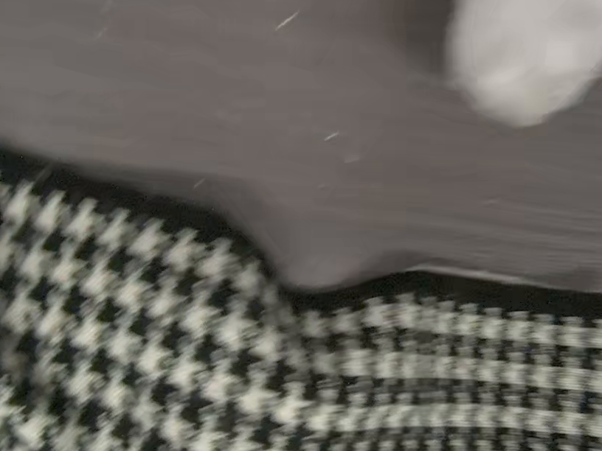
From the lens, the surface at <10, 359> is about 23.4 cm away.
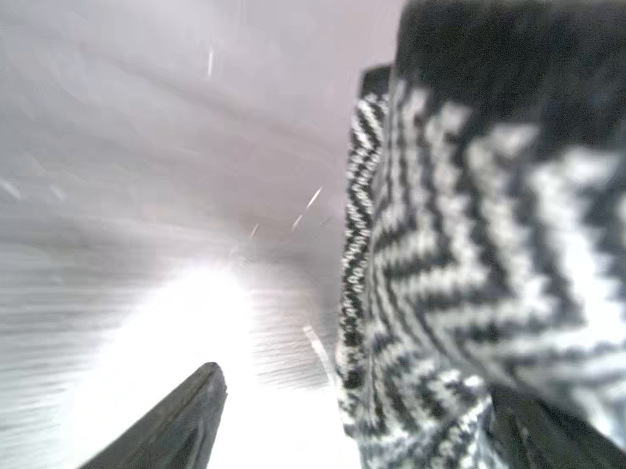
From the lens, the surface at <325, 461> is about 21.1 cm away.
